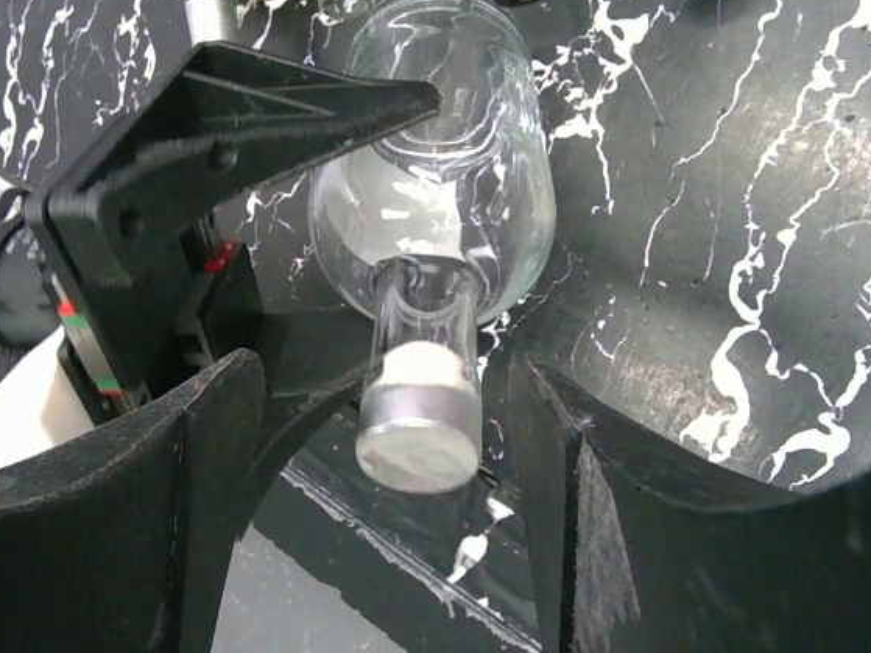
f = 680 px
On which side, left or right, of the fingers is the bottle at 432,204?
To grasp the bottle at 432,204, the jaws have to slide right.

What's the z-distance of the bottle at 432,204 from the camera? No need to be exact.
The bottle at 432,204 appears at a camera distance of 22 cm.

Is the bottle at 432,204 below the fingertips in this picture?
No.

